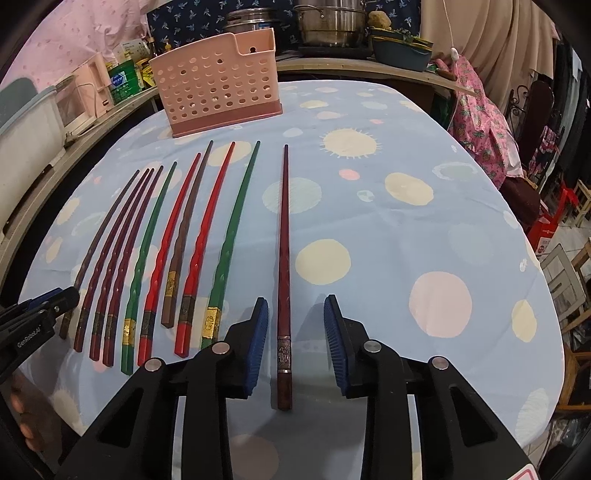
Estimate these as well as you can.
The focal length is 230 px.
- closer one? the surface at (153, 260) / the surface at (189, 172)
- The surface at (153, 260).
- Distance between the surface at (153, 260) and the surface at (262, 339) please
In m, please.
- 0.121 m.
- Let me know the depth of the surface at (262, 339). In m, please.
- 0.099 m.
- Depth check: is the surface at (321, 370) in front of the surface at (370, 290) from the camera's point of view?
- Yes.
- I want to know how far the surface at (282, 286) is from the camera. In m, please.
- 0.137 m.
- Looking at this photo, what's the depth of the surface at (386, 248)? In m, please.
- 0.149 m.
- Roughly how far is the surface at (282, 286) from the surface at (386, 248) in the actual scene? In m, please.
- 0.074 m.
